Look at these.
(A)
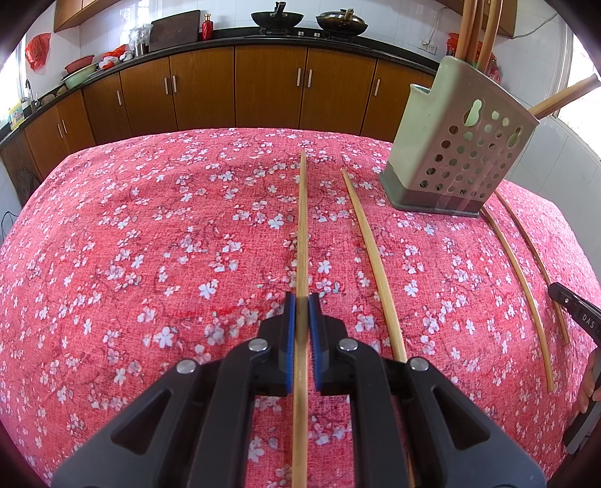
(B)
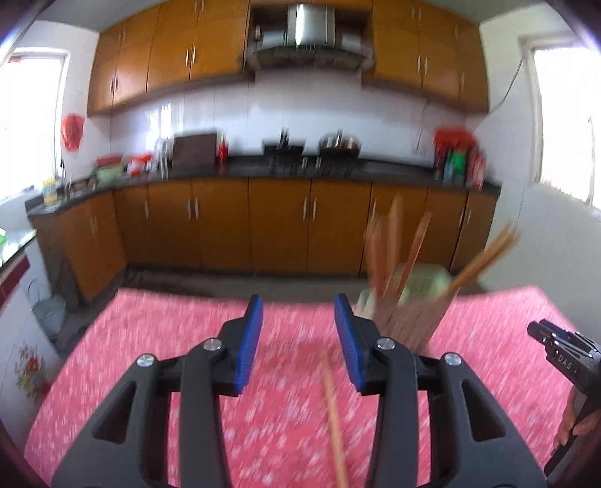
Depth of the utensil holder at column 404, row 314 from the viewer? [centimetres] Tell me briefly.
It's about 25.8 centimeters away.
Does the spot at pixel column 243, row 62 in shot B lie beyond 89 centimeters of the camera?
Yep
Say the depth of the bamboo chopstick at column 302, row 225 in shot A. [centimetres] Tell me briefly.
Close to 15.8 centimeters.
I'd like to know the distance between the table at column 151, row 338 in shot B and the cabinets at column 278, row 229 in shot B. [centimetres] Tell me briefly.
It's about 118.7 centimeters.
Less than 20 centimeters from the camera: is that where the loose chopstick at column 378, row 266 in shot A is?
Yep
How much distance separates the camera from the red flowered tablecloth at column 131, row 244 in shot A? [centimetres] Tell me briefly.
Its depth is about 14.0 centimeters.
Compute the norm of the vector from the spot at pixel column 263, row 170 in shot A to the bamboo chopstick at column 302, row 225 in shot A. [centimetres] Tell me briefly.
~8.4 centimeters
